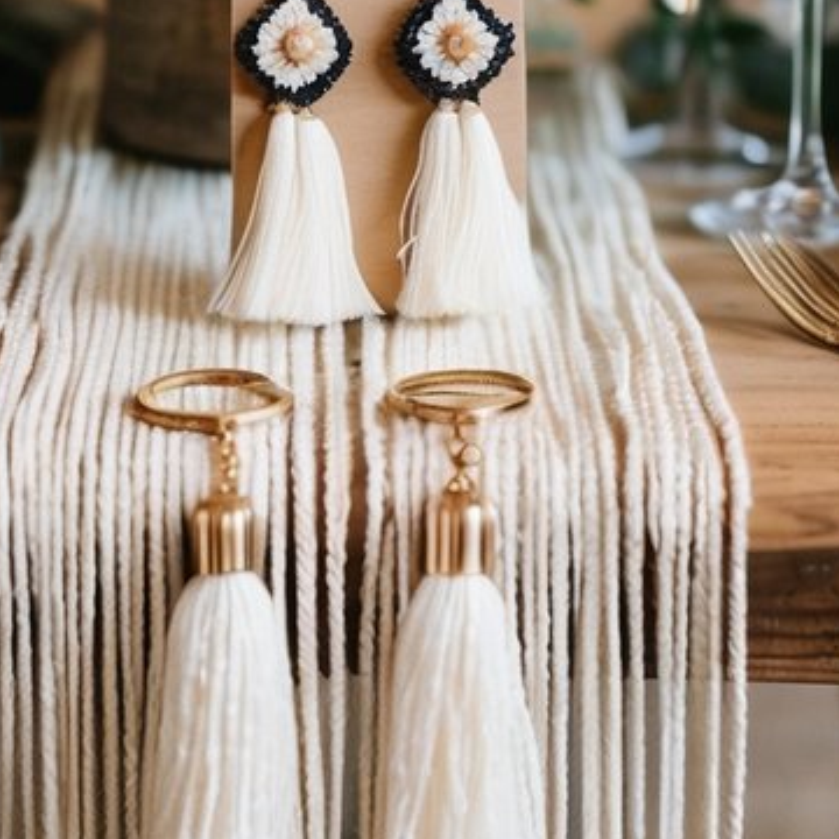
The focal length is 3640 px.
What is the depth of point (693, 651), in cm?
94.0
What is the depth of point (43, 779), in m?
0.947
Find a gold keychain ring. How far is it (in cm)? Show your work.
Position in the image: (199, 418)
Endpoints: (129, 406), (290, 399)
Size in the image = √((290 - 129)² + (406 - 399)²) = 161 px
Actual size ≈ 4.3 cm
Depth = focal length × actual size / size in the image = 3640 × 4.3 / 161 = 97.2 cm
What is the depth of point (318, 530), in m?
0.939
